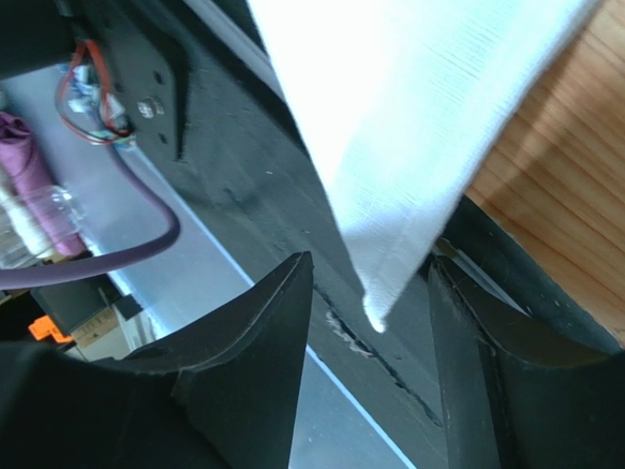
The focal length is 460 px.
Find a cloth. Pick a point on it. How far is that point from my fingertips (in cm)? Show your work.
Where the fingertips would meet: at (368, 263), depth: about 14.9 cm
Cloth: at (10, 141), depth: about 50.2 cm
Ahead = object depth - fingertip depth = 50.2 - 14.9 = 35.3 cm
Right of the fingertips: about -39.5 cm
Down from the fingertips: about -9.1 cm
Distance = sqrt(ahead^2 + right^2 + down^2) = sqrt(35.3^2 + (-39.5)^2 + (-9.1)^2) = 53.8 cm
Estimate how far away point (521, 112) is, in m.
0.10
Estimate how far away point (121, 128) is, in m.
0.27
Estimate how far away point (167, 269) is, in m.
0.39
